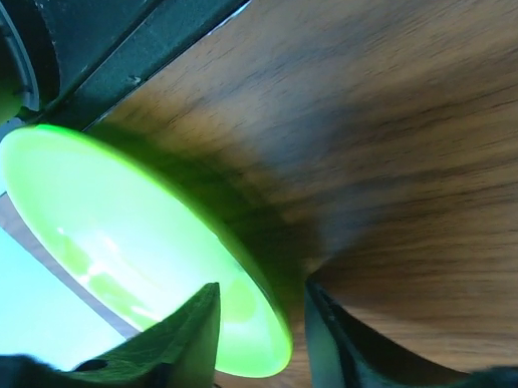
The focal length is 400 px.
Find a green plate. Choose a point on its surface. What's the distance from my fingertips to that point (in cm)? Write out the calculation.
Where the fingertips would meet: at (260, 281), depth ≈ 14.9 cm
Green plate: at (120, 230), depth ≈ 18.1 cm
Ahead = object depth − fingertip depth = 18.1 − 14.9 = 3.2 cm
Right of the fingertips ≈ -6.4 cm
Down from the fingertips ≈ -2.0 cm
Straight-line distance = √(ahead² + right² + down²) = √(3.2² + (-6.4)² + (-2.0)²) = 7.4 cm
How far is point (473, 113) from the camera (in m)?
0.07
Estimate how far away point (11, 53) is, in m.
0.10
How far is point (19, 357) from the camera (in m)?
0.03
